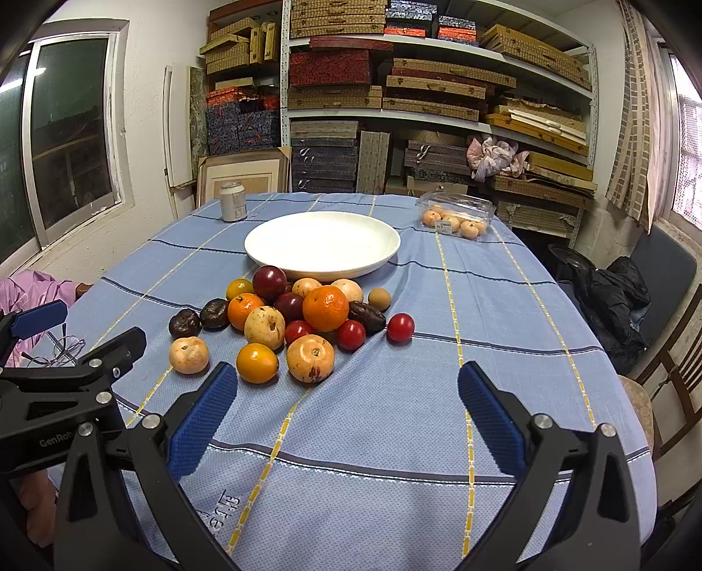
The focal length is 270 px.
[INFO] distant one of the spot at column 237, row 289, the spot at column 422, row 182: spot at column 422, row 182
[INFO] distant one of the spot at column 526, row 318, the spot at column 433, row 409: spot at column 526, row 318
[INFO] distant one of the spot at column 140, row 291, the spot at column 161, row 366: spot at column 140, row 291
[INFO] sensor-to-spot at column 188, row 189 distance (m): 1.48
[INFO] the spot at column 140, row 291 to the spot at column 237, row 289 straight line (m): 0.21
